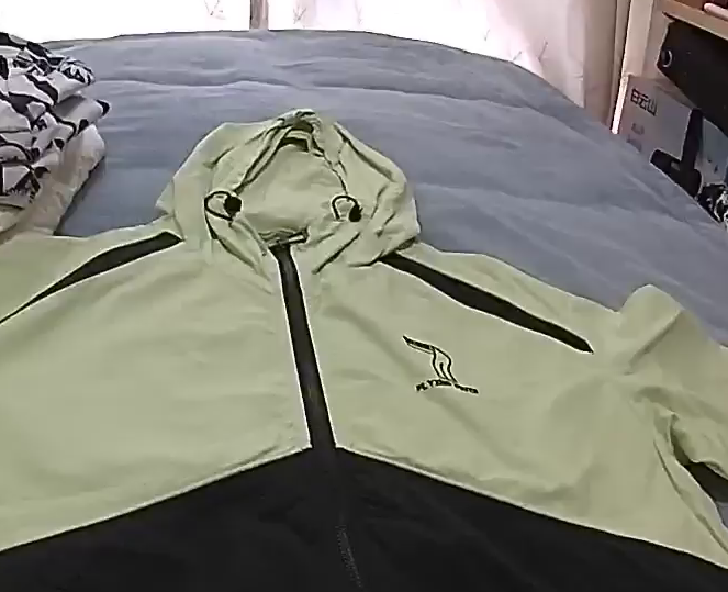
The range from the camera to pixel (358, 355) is 560mm.
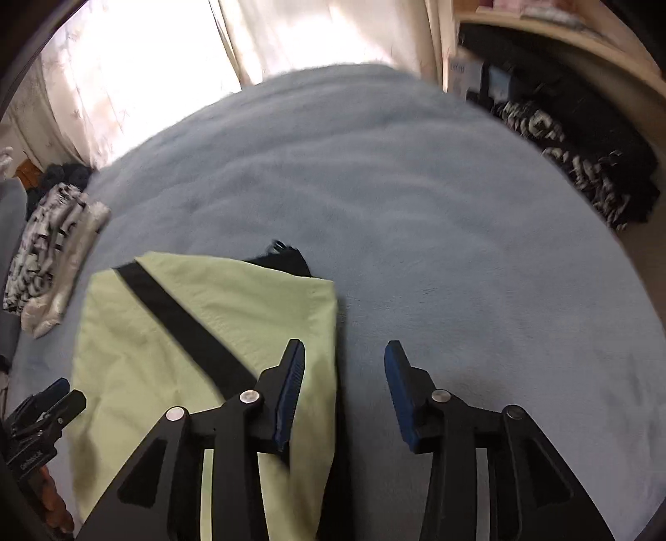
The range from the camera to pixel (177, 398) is 143mm.
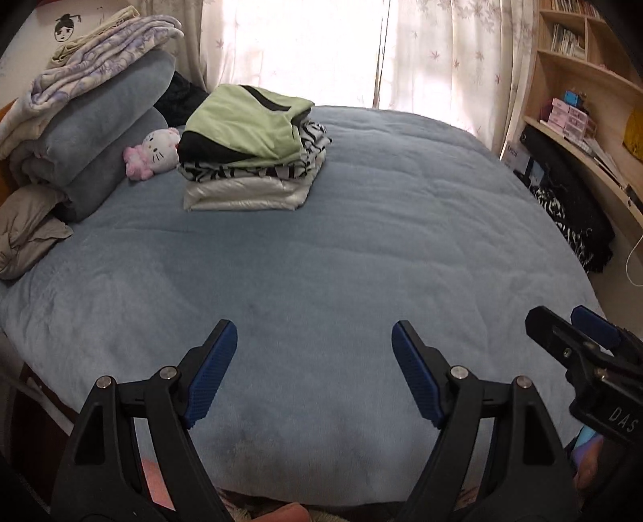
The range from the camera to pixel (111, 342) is 303mm.
